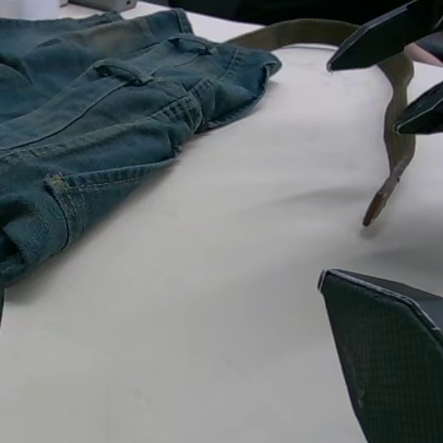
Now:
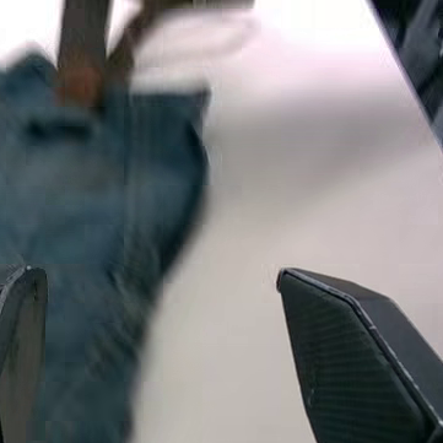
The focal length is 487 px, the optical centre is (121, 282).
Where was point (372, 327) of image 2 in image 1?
on the gripper
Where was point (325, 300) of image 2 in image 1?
on the gripper
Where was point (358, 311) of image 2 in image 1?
on the gripper
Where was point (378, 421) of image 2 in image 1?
on the gripper
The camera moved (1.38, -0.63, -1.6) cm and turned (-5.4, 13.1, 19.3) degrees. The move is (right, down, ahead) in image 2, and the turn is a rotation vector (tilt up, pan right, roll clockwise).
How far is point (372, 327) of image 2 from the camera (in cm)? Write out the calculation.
Match in image 1: it moves with the camera, so can't triangulate
Depth ≈ 6.8 cm
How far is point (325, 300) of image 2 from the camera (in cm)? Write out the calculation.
Match in image 1: it moves with the camera, so can't triangulate
Depth ≈ 8.0 cm
